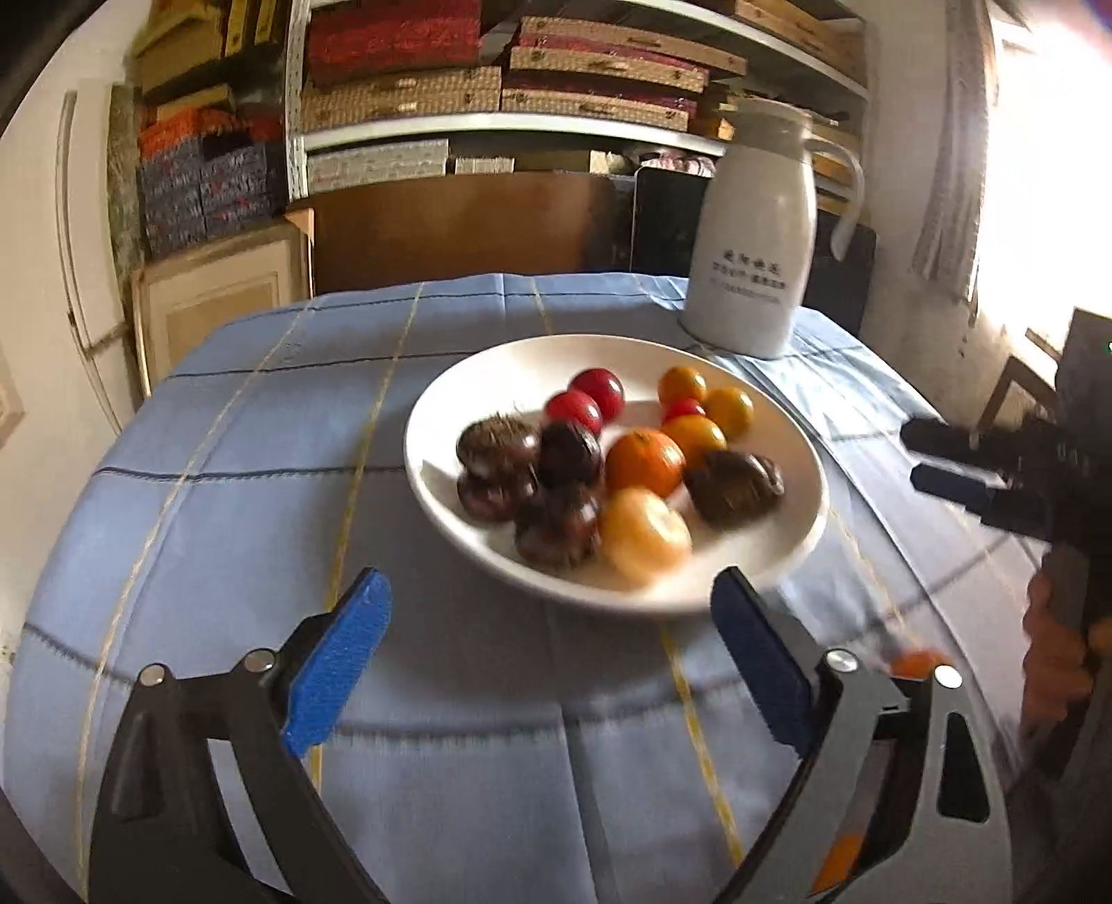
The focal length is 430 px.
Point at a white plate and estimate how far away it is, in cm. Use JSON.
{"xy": [507, 377], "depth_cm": 31.7}
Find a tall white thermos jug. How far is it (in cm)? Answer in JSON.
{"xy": [755, 243], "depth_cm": 36.3}
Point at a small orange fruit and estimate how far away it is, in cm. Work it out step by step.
Location: (646, 459)
Edge pixels: (605, 459), (684, 466)
Span in the image = sqrt((684 - 605)^2 + (466 - 459)^2) = 79 px
Real span ≈ 4.3 cm
Depth = focal length * real span / span in the image = 430 * 4.3 / 79 = 23.4 cm
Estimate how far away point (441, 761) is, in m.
0.133
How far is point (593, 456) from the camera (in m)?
0.223
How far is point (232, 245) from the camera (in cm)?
80.0
